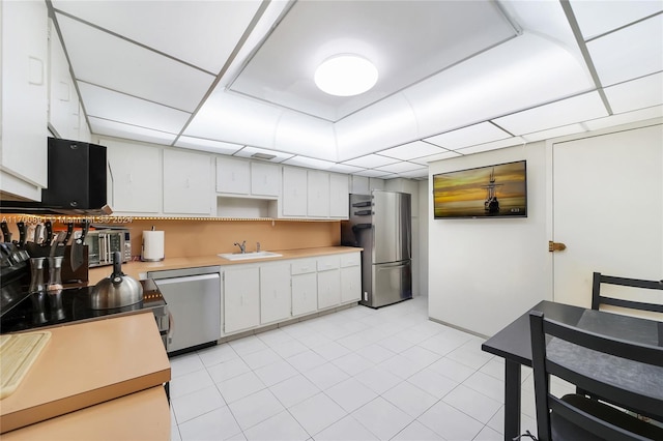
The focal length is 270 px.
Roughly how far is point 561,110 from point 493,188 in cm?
111

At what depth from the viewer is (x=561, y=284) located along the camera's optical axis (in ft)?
8.63

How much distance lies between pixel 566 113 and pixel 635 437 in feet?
7.10

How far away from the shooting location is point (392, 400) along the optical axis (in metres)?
2.06

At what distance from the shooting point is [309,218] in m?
4.13

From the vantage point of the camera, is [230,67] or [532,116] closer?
[230,67]

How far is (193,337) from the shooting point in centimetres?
276

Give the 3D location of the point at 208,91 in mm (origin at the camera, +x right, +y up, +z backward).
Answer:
(-845, 888, -1831)

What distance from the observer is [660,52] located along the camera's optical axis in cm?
139

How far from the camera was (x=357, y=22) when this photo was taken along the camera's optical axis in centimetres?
154

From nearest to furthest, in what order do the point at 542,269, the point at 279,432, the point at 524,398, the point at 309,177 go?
the point at 279,432, the point at 524,398, the point at 542,269, the point at 309,177

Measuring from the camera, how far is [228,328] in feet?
9.95

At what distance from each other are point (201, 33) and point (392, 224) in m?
3.74

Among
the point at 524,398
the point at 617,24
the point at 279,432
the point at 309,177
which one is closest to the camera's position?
the point at 617,24

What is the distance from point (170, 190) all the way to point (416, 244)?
13.5 feet

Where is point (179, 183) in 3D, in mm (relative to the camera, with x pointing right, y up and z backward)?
(-1729, 419, -3031)

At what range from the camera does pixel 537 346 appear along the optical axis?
3.35ft

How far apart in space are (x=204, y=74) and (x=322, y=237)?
11.2 ft

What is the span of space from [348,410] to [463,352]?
154cm

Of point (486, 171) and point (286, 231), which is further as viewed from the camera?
point (286, 231)

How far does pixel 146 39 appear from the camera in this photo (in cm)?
133

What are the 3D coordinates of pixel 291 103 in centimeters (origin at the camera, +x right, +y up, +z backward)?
(-38, 113, -255)

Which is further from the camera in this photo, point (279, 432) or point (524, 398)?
point (524, 398)
